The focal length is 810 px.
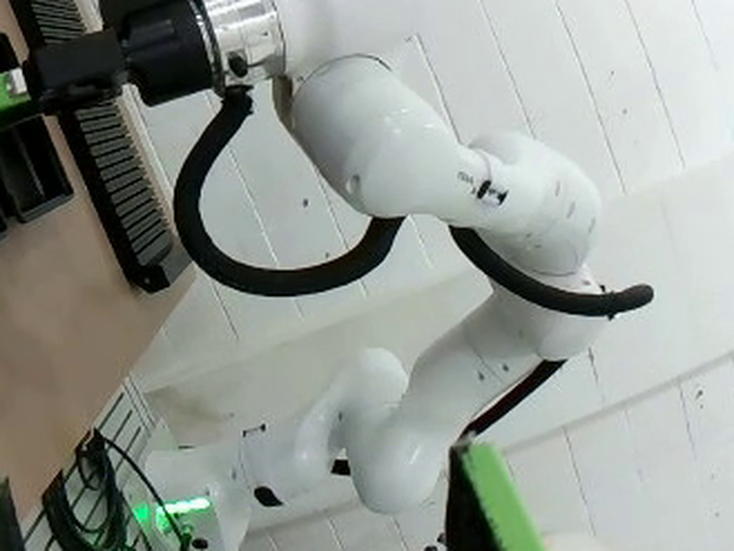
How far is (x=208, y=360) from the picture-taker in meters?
2.25

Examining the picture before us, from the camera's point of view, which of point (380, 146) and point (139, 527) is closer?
point (380, 146)

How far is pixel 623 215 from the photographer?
215.7 cm

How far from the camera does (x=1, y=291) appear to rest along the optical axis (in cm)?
63.3

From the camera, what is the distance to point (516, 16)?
2085 mm

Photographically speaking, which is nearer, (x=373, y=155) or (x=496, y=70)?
(x=373, y=155)

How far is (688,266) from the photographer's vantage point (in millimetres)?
2186

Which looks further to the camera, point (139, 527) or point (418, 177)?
point (139, 527)

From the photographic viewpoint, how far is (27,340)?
2.132 feet

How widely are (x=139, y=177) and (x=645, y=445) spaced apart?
6.184ft

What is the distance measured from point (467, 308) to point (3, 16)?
1587mm

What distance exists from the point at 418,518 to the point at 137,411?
54.79 inches

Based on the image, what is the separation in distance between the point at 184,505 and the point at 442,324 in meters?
1.25

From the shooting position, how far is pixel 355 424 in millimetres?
1058

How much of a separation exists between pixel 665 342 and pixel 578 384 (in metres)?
0.28

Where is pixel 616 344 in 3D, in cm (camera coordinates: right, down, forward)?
(72.0, 20.2, 224.4)

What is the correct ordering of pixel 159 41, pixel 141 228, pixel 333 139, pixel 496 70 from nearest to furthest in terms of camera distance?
1. pixel 159 41
2. pixel 333 139
3. pixel 141 228
4. pixel 496 70

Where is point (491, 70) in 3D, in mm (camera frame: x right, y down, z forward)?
(345, -545, 2110)

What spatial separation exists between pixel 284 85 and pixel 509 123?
5.384 feet

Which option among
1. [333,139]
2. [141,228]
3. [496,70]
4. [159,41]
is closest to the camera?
[159,41]

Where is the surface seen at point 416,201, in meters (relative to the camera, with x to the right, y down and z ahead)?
(0.036, -0.053, 0.580)

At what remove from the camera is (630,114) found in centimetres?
215.6

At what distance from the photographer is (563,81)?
2.13 metres
